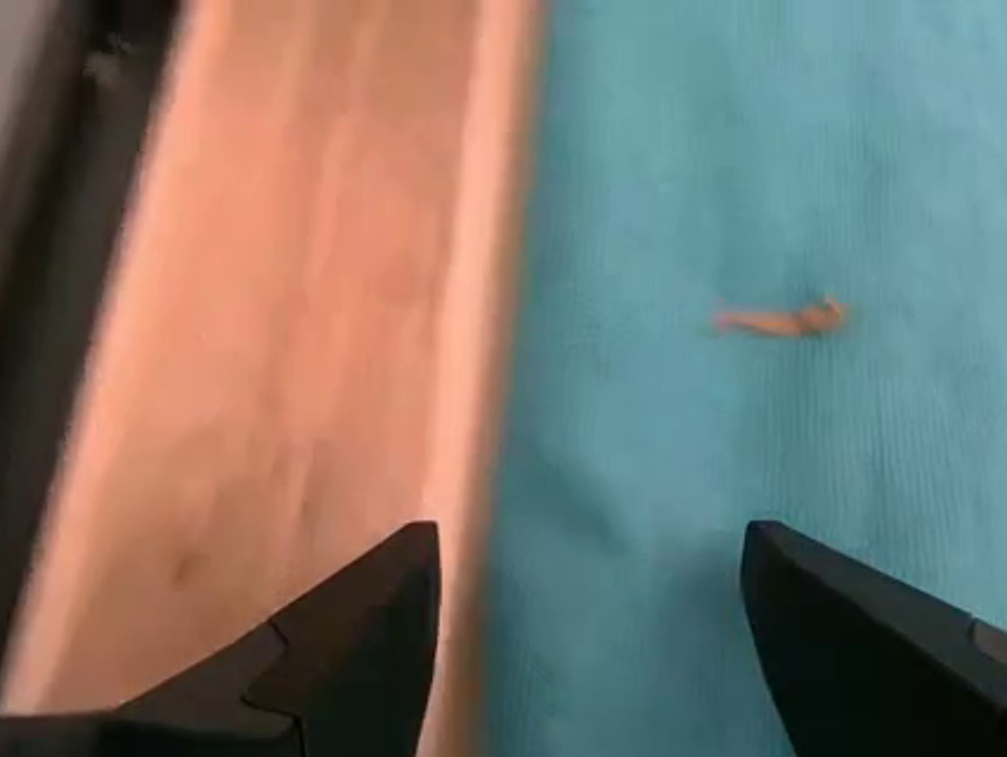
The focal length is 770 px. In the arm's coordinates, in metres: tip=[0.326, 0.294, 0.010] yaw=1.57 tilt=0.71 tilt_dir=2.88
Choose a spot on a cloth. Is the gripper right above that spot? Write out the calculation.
Cloth: pixel (965, 164)
Spot straight below the gripper: (576, 573)
Gap right in the image ≈ 0.091 m
Gap up in the image ≈ 0.093 m
Image right, in the arm's axes = (cos(yaw), sin(yaw)) = (cos(1.57), sin(1.57)) = (0.001, 1.000)
Image up, in the arm's axes = (-sin(yaw), cos(yaw)) = (-1.000, 0.001)
Move = gap right × image right + gap up × image up = 0.091 × (0.001, 1.000) + 0.093 × (-1.000, 0.001) = (-0.093, 0.091) m
Target = tip + move = (0.326, 0.294) + (-0.093, 0.091) = (0.233, 0.385) m
Distance to move = √((-0.093)² + 0.091²) = 0.130 m
Lined up (within 0.02 m)? 0.130 ≥ 0.02, so no
